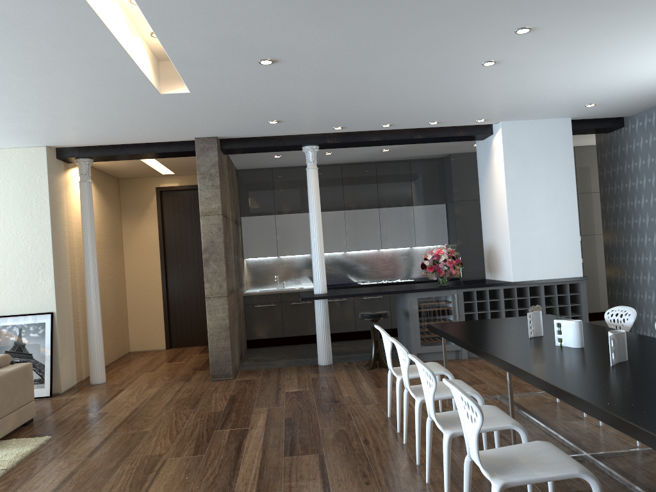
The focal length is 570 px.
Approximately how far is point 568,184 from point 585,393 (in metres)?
5.27

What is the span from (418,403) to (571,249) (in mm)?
4404

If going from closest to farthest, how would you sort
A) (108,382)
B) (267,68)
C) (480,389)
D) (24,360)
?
(267,68)
(480,389)
(24,360)
(108,382)

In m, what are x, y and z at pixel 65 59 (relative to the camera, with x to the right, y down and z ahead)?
(-1.90, -1.35, 4.11)

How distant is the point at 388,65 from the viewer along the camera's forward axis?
4740 millimetres

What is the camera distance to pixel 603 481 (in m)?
3.37

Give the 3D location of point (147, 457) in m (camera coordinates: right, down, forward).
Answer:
(-1.38, 1.62, 4.36)

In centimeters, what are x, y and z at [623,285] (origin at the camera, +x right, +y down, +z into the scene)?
(414, 55, 797)

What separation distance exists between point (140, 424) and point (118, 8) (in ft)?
11.7

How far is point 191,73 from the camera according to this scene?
4.61 meters

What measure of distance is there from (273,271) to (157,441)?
216 inches

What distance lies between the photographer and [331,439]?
4478 mm

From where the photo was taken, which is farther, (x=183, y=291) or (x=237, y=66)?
(x=183, y=291)

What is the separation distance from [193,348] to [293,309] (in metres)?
1.94

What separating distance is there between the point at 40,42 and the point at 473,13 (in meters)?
2.90

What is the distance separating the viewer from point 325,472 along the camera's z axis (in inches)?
150

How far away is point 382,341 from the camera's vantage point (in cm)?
911

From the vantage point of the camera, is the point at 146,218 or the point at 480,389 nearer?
the point at 480,389

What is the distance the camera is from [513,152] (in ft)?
23.9

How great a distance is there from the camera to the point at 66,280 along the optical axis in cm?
723

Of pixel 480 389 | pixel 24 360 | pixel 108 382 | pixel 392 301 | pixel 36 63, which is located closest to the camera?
pixel 36 63

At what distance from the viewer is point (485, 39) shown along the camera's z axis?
14.1 ft

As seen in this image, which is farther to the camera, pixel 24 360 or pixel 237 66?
pixel 24 360
